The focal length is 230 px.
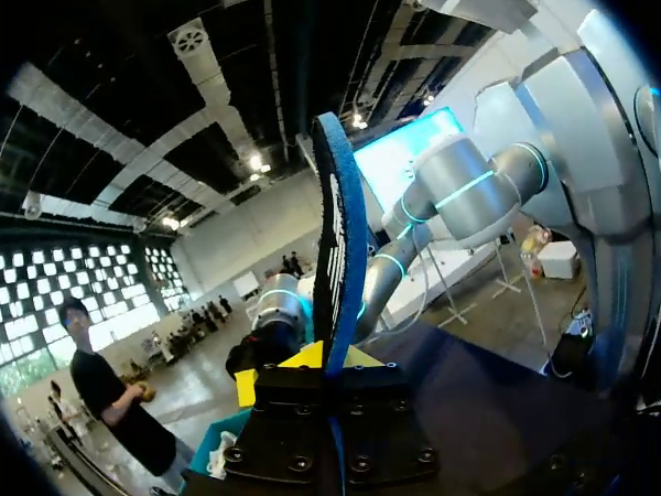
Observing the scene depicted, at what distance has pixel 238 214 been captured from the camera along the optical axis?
26.299ft

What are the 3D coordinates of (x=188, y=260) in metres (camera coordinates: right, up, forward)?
(-5.585, -0.475, 7.988)

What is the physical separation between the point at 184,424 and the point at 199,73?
20.068 feet

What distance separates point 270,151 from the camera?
7301 millimetres

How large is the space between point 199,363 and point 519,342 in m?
6.596

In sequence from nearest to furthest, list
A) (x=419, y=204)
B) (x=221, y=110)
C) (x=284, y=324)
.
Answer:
(x=284, y=324)
(x=419, y=204)
(x=221, y=110)

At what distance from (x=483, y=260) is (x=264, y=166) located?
7.400m

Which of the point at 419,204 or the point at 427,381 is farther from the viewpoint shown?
the point at 427,381

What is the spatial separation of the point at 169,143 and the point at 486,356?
21.263 feet

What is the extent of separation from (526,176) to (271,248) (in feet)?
26.504

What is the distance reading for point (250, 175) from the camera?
308.32 inches

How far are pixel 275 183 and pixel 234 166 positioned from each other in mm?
1662

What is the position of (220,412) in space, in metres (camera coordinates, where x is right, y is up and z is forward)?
(-1.503, -2.218, 2.318)

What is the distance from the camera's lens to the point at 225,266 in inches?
315.11

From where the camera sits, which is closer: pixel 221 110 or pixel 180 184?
pixel 221 110

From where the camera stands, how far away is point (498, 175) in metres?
0.286

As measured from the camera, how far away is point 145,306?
6592 millimetres

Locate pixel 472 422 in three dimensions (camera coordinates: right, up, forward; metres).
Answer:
(0.311, -0.385, 0.333)

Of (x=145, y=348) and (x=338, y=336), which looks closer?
(x=338, y=336)

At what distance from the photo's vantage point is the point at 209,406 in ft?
8.522

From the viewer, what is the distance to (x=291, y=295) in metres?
0.444

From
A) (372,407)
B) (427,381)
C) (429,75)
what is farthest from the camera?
(429,75)

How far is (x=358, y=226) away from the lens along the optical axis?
6.7 centimetres
